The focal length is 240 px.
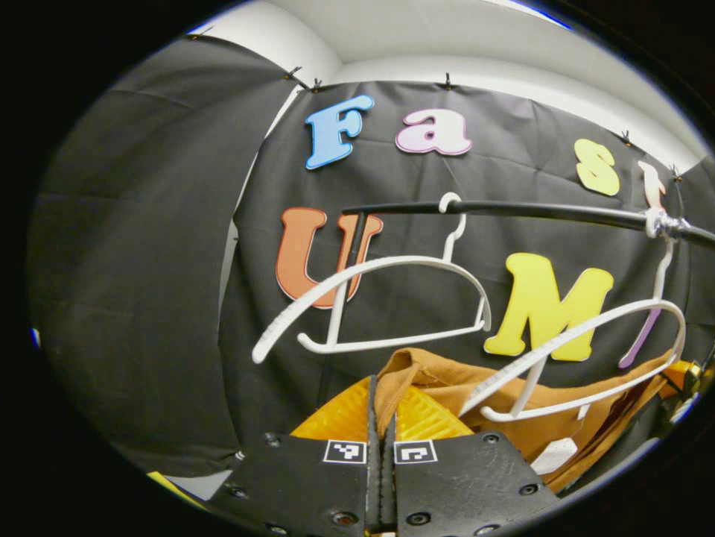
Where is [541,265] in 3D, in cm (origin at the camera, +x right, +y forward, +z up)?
(42.9, 43.6, 1.1)

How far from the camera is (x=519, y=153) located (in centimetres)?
47.0

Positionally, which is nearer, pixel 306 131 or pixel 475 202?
pixel 475 202

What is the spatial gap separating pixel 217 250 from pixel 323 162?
0.42 meters

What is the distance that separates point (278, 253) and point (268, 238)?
0.210 ft

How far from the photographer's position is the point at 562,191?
1.383 feet

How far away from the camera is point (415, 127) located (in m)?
0.56

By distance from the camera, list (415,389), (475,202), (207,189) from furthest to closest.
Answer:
(207,189) > (475,202) > (415,389)

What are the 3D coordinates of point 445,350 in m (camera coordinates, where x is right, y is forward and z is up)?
(0.204, 0.507, -0.221)

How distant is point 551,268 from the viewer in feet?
1.40

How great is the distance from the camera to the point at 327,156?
63.1 cm

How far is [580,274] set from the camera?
1.288 feet

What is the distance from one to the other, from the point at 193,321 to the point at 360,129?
2.615 feet

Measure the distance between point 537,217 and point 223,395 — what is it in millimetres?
948

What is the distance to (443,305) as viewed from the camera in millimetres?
524

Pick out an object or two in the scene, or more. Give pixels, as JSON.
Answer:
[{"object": "brown shirt", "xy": [540, 400]}]

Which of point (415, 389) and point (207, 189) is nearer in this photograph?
point (415, 389)

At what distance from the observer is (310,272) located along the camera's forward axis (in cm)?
62.8
